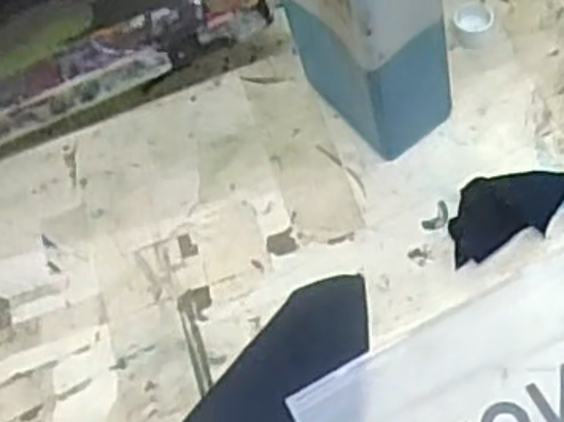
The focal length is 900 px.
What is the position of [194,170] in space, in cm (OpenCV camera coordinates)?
(-5.9, -2.8, 62.6)

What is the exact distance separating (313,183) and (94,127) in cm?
16.9

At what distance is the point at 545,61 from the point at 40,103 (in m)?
0.34

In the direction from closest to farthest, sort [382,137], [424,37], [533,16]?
[424,37] → [382,137] → [533,16]

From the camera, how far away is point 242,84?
25.56 inches

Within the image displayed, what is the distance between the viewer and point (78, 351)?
0.59 m

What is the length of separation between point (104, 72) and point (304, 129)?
0.14 m

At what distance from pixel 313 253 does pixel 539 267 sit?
0.14m

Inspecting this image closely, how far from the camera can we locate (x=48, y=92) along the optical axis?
59.7 centimetres

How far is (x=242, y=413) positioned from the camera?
1.778 feet

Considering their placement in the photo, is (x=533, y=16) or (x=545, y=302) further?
(x=533, y=16)

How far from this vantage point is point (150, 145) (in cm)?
64.1

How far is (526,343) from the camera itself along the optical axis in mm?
525

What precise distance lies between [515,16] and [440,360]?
0.850ft

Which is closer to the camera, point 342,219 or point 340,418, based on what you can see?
point 340,418

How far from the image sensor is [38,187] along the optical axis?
0.64 meters

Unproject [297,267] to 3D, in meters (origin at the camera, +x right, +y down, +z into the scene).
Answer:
(0.011, 0.036, 0.581)

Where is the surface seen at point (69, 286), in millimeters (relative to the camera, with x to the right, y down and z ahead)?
(-136, 49, 607)

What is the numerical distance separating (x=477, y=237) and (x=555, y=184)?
0.06 metres

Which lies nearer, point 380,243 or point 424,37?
point 424,37

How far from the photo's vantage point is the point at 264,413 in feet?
1.76

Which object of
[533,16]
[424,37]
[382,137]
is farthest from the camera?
[533,16]

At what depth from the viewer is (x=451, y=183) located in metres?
0.58
